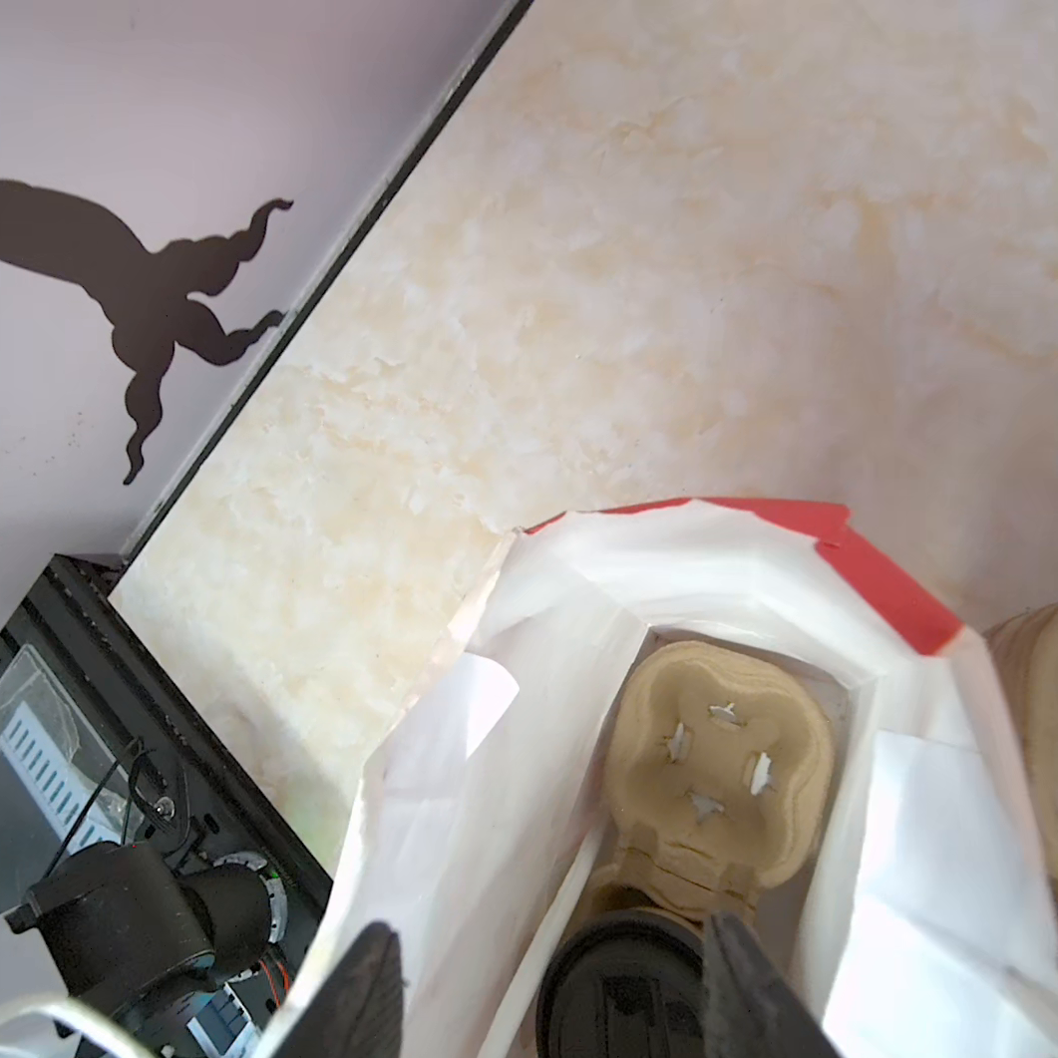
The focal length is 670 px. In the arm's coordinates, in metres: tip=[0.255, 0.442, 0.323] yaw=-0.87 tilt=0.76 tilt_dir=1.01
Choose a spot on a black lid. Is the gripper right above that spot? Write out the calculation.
Black lid: pixel (618, 1003)
Going straight down, the gripper lands at: (700, 816)
Offset right in the image ≈ -0.031 m
Offset up in the image ≈ -0.065 m
Image right, in the arm's axes = (cos(yaw), sin(yaw)) = (cos(-0.87), sin(-0.87)) = (0.645, -0.764)
Image up, in the arm's axes = (-sin(yaw), cos(yaw)) = (0.764, 0.645)
Move = offset right × image right + offset up × image up = -0.031 × (0.645, -0.764) + (-0.065) × (0.764, 0.645) = (-0.070, -0.018) m
Goal = tip + move = (0.255, 0.442) + (-0.070, -0.018) = (0.185, 0.424) m
Distance to move = √((-0.070)² + (-0.018)²) = 0.072 m
Lined up (within 0.02 m)? 0.072 ≥ 0.02, so no
